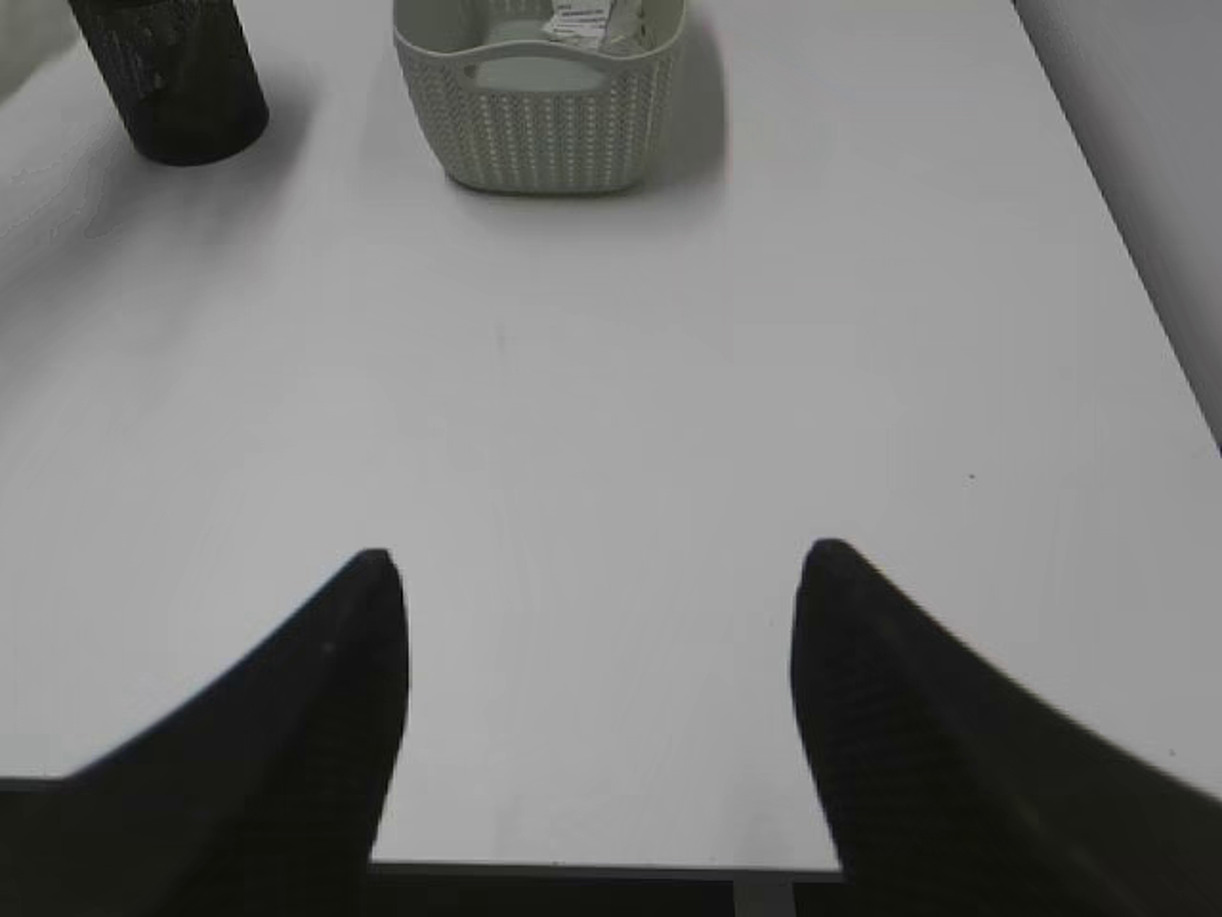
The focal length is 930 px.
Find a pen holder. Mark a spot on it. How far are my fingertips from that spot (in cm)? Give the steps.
Where the fingertips would meet: pixel (606, 620), depth ≈ 12.1 cm
Pen holder: pixel (168, 79), depth ≈ 49.4 cm
Forward = object depth - fingertip depth = 49.4 - 12.1 = 37.3 cm
Right of the fingertips ≈ -23.2 cm
Down from the fingertips ≈ -20.5 cm
Straight-line distance = √(forward² + right² + down²) = √(37.3² + (-23.2)² + (-20.5)²) = 48.5 cm
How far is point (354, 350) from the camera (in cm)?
44.2
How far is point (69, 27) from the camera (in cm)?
61.6
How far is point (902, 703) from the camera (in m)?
0.086
